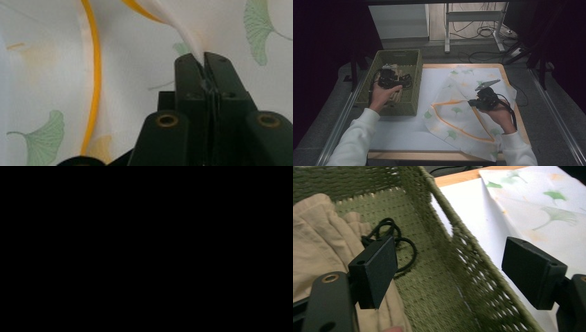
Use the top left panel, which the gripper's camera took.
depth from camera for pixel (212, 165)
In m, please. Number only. 0.083
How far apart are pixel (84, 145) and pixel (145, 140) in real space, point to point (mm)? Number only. 177
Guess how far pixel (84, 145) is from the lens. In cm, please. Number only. 23.3
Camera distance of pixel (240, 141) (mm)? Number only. 77
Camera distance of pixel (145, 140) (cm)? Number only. 6.6
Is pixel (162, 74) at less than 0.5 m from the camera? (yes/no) yes
